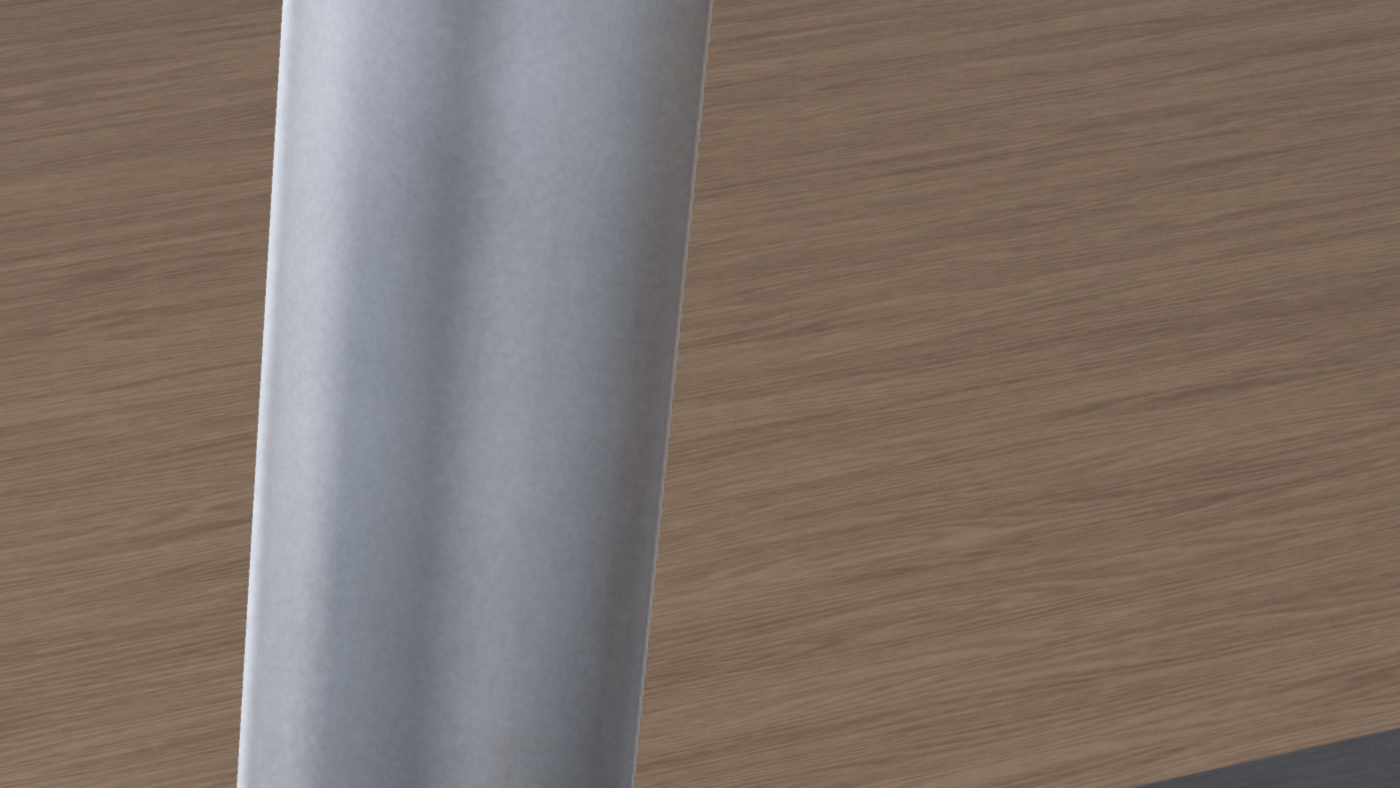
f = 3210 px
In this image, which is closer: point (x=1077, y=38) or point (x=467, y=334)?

Point (x=467, y=334)

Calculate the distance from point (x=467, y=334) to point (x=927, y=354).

7.6 feet

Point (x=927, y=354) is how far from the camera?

8.8 feet

